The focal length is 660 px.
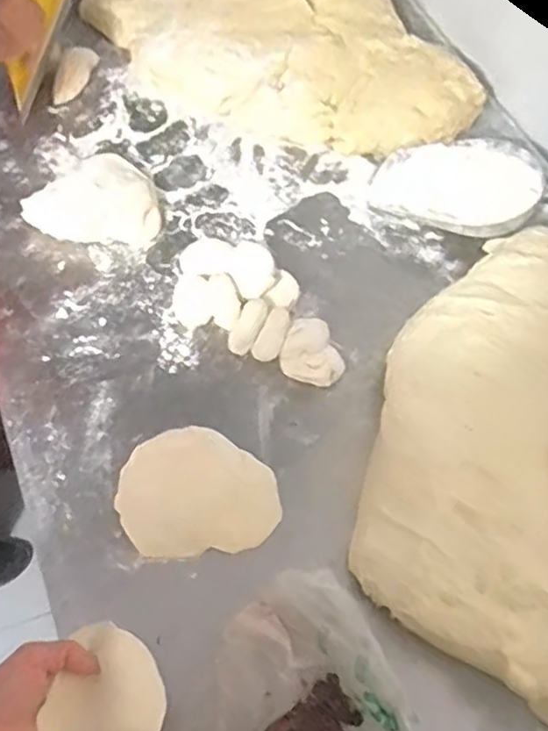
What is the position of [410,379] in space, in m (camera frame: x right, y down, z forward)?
(0.139, 0.016, 0.695)

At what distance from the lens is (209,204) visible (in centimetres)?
91.8

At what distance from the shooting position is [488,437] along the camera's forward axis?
0.617 metres

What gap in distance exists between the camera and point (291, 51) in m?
0.981

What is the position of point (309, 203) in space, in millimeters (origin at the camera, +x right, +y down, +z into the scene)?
(44, -212, 920)

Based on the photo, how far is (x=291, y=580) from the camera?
23.43 inches

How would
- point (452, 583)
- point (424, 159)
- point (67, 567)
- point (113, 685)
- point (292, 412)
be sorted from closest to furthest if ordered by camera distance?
point (113, 685) → point (452, 583) → point (67, 567) → point (292, 412) → point (424, 159)

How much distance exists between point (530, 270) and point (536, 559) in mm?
339

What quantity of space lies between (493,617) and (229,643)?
228mm

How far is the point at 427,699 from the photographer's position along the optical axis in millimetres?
582

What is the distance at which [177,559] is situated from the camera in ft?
2.104

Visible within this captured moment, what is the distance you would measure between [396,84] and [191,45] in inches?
11.47

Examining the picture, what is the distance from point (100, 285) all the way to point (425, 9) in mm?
721

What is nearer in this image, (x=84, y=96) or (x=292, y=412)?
(x=292, y=412)

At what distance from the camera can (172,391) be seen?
0.747 metres

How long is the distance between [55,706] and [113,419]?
1.065 ft

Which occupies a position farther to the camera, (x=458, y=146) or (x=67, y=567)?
(x=458, y=146)

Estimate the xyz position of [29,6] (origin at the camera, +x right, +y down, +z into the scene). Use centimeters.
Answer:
(-29.5, -42.6, 83.2)

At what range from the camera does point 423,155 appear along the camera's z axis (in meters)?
0.932

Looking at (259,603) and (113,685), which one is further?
(259,603)

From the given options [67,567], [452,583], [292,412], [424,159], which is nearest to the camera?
[452,583]

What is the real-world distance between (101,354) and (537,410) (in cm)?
47.0

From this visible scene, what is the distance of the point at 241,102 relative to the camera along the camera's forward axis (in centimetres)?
99.2
